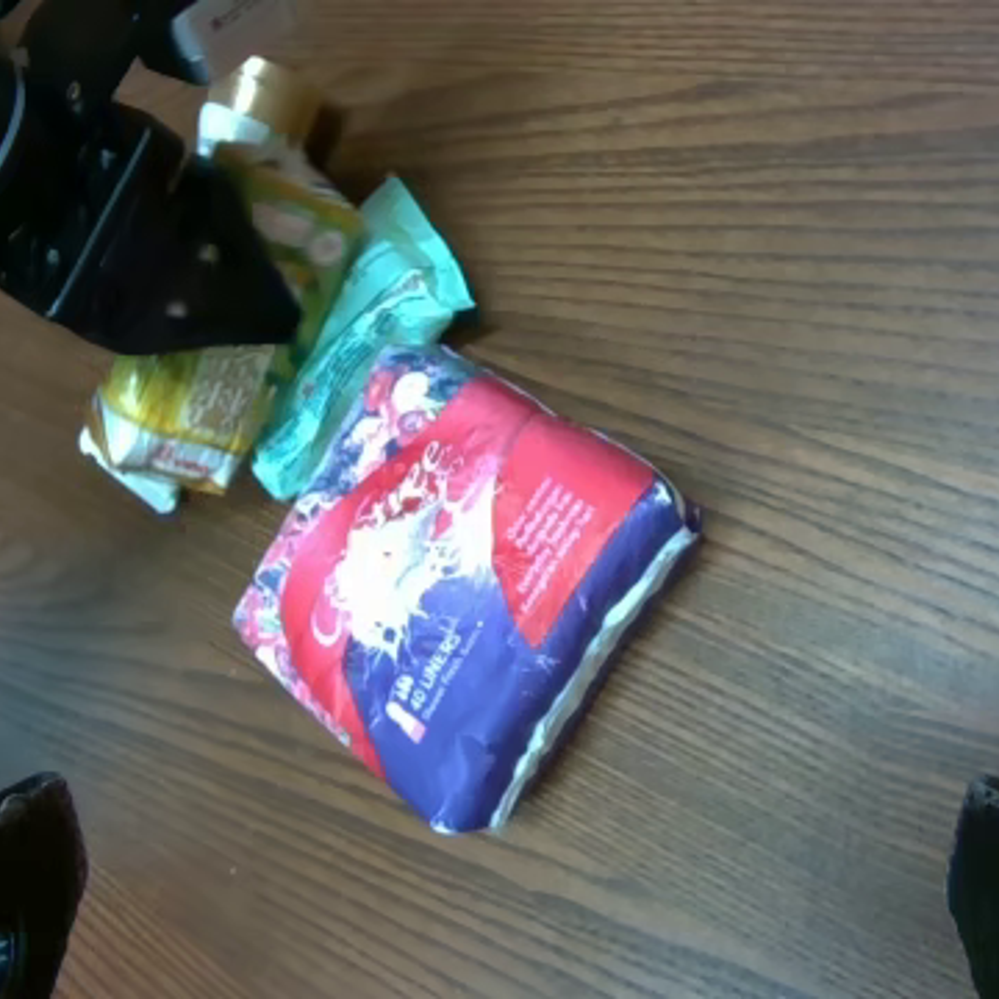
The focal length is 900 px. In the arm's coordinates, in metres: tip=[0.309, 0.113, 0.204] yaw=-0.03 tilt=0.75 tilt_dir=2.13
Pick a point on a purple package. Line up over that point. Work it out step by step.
Purple package: at (484, 539)
Spot straight below the gripper: (826, 717)
Gap right in the image: about -0.093 m
Gap up in the image: about 0.054 m
Image right, in the arm's axes = (cos(yaw), sin(yaw)) = (cos(-0.03), sin(-0.03)) = (1.000, -0.030)
Image up, in the arm's axes = (-sin(yaw), cos(yaw)) = (0.030, 1.000)
Move = gap right * image right + gap up * image up = -0.093 * (1.000, -0.030) + 0.054 * (0.030, 1.000) = (-0.091, 0.057) m
Goal = tip + move = (0.309, 0.113) + (-0.091, 0.057) = (0.218, 0.170) m
Distance to move = sqrt((-0.091)^2 + 0.057^2) = 0.107 m
Already lined up (within 0.02 m)? 0.107 >= 0.02, so no
